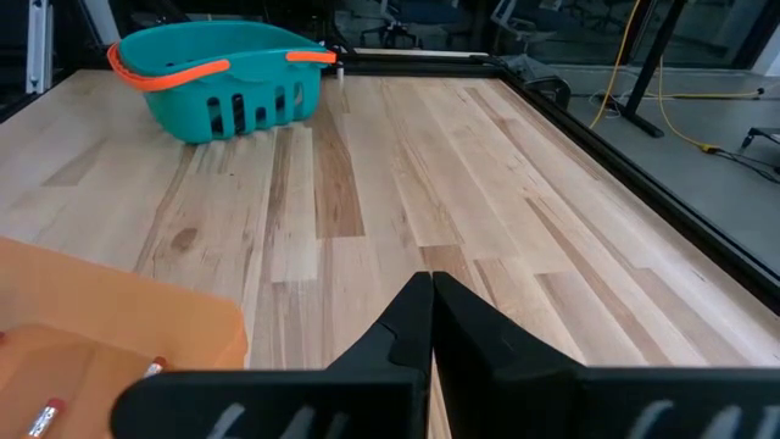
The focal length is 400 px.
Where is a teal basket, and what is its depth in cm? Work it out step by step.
Pixel: (223, 73)
Edge pixels: (138, 88), (321, 68)
Size in the image = √((321 - 138)² + (88 - 68)²) = 184 px
True size ≈ 20.2 cm
Depth = focal length × true size / size in the image = 400 × 20.2 / 184 = 43.9 cm
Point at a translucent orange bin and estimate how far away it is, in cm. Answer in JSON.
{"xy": [93, 318], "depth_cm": 24.5}
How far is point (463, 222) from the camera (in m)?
0.39
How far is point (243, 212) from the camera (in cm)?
37.0
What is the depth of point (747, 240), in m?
1.90
